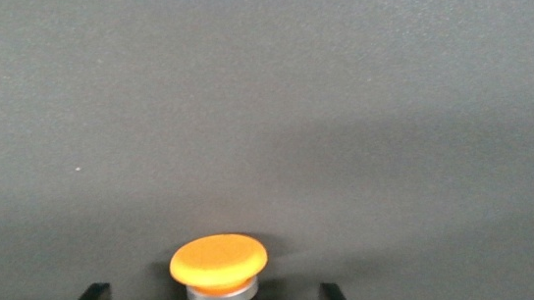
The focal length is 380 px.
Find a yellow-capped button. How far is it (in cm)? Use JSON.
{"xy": [217, 264], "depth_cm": 14.8}
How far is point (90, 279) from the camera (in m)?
0.176
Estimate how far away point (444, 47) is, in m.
0.160
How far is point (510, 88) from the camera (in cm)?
16.2
